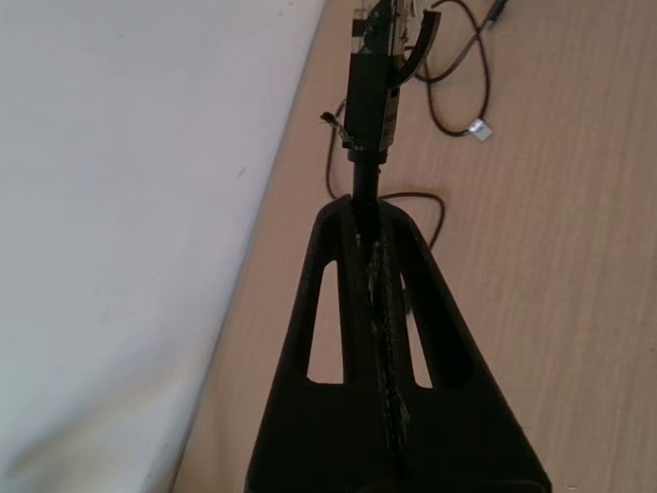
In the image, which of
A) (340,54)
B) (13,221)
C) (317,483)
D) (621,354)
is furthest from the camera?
(340,54)

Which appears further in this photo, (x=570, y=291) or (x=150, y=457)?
(x=150, y=457)

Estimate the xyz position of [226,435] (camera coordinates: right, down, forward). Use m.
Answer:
(-0.087, 0.159, 0.470)

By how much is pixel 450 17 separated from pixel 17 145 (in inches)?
13.94

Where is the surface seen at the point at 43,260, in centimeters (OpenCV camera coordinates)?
(-20.9, 1.0, 40.2)

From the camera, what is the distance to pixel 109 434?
0.447m

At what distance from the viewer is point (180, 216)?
0.481m

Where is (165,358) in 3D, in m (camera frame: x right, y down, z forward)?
(-0.141, 0.097, 0.479)

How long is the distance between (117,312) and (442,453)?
1.364ft

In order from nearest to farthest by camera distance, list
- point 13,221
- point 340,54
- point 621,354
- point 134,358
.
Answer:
point 621,354
point 13,221
point 134,358
point 340,54

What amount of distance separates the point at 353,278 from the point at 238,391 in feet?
1.318

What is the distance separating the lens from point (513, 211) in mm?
380

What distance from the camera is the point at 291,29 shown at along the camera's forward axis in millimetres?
557

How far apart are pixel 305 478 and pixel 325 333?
0.379 m

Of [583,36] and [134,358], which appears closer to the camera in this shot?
[583,36]

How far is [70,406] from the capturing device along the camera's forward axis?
0.422 metres

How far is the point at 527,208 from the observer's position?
14.73 inches

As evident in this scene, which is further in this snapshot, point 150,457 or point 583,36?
point 150,457

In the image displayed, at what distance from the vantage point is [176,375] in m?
0.489

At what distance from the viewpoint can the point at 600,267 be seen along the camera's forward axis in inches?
13.16

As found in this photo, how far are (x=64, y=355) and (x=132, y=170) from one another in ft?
0.498

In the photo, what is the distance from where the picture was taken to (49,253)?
0.404 metres

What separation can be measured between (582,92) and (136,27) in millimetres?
337
